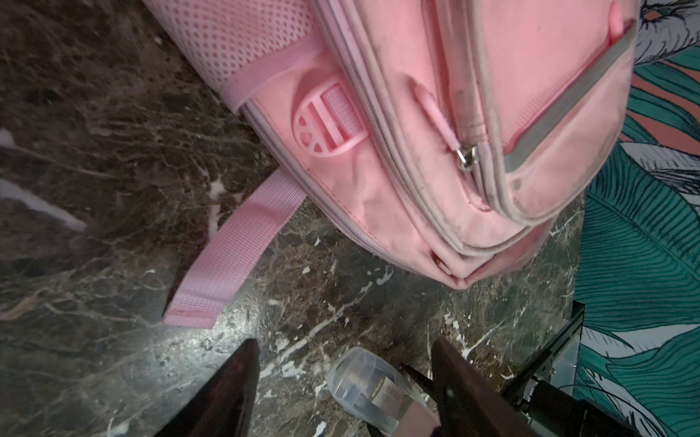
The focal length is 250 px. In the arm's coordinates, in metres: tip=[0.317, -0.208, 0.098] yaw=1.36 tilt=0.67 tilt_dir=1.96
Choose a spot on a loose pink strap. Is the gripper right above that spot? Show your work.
Loose pink strap: pixel (230, 257)
Spot straight below the gripper: (271, 279)
Error right in the image ~ -0.028 m
Error up in the image ~ 0.026 m
Image right, in the arm's axes = (cos(yaw), sin(yaw)) = (cos(1.36), sin(1.36)) = (0.209, 0.978)
Image up, in the arm's axes = (-sin(yaw), cos(yaw)) = (-0.978, 0.209)
Move = error right * image right + error up * image up = -0.028 * (0.209, 0.978) + 0.026 * (-0.978, 0.209) = (-0.031, -0.022) m
Target = tip + move = (0.317, -0.208) + (-0.031, -0.022) = (0.286, -0.230) m
Distance to move = sqrt((-0.031)**2 + (-0.022)**2) = 0.038 m
Lined up (within 0.02 m)? 0.038 >= 0.02, so no
